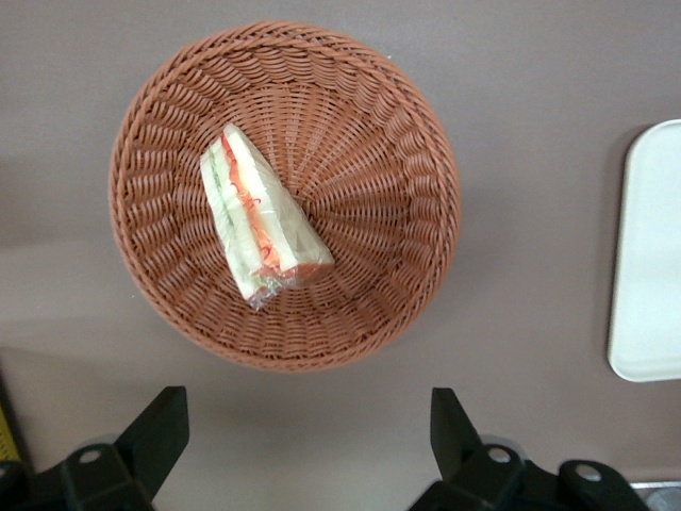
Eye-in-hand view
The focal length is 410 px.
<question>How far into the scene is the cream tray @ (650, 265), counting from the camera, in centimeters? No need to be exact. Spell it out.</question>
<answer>forty-one centimetres</answer>
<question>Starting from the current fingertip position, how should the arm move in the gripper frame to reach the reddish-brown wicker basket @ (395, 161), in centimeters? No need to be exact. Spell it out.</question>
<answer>right: six centimetres; up: eleven centimetres; forward: twenty-three centimetres</answer>
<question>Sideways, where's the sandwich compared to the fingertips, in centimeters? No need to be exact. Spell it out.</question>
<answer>left: five centimetres</answer>
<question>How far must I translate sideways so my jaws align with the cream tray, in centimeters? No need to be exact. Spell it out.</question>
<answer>right: thirty-two centimetres</answer>
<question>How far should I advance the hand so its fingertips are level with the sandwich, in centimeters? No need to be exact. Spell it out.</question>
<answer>fourteen centimetres</answer>
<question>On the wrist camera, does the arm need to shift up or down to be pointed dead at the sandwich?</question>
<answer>up</answer>
